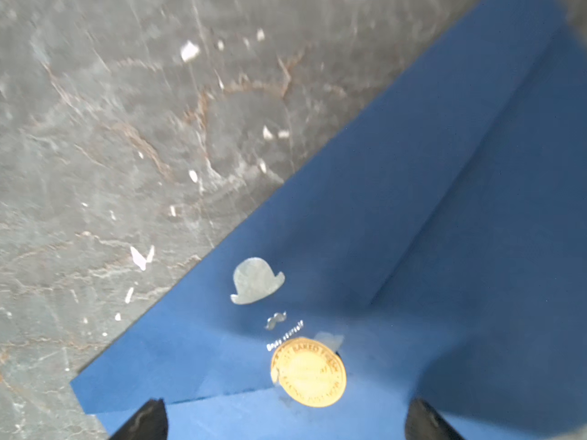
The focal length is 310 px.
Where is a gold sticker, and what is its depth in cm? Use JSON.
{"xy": [308, 373], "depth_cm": 11.2}
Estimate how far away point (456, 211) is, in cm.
8.8
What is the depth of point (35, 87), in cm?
12.3
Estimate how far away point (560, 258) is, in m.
0.083
